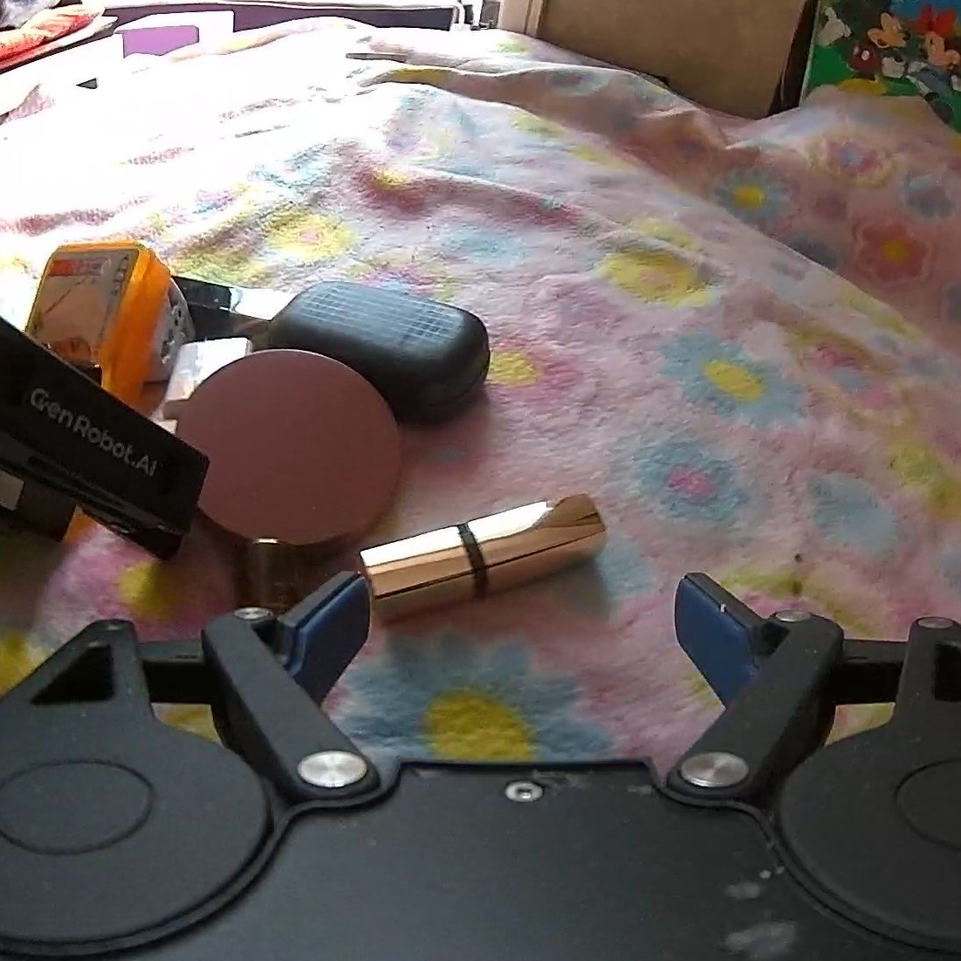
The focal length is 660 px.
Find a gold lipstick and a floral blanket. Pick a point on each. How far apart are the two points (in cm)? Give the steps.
Gold lipstick: pixel (465, 562), depth ~ 17.3 cm
Floral blanket: pixel (785, 337), depth ~ 30.4 cm
Gap across the image ~ 16.5 cm
Depth gap = 30.4 - 17.3 = 13.1 cm
Distance = sqrt(gap across the image**2 + depth gap**2) = sqrt(16.5**2 + 13.1**2) = 21.1 cm
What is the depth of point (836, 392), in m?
0.280
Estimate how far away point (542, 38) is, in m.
0.766
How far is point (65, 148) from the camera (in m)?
0.420
